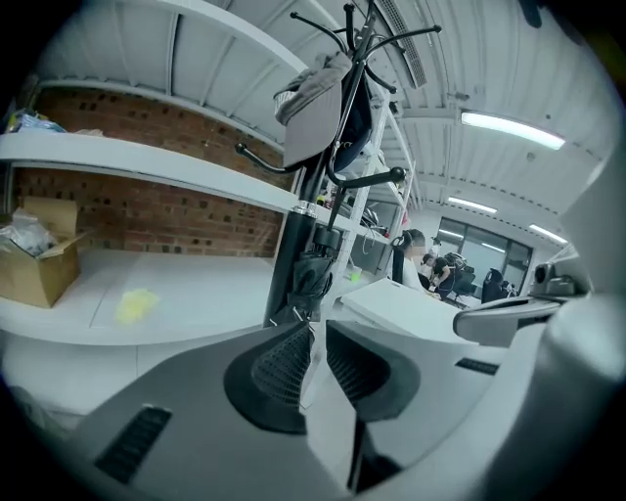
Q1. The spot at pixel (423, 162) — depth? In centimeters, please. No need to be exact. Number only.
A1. 246

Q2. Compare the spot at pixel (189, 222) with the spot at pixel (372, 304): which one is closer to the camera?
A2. spot at pixel (372, 304)

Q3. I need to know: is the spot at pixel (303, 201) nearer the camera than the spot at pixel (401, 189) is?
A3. Yes.

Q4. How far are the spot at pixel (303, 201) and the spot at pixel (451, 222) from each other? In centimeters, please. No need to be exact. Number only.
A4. 575

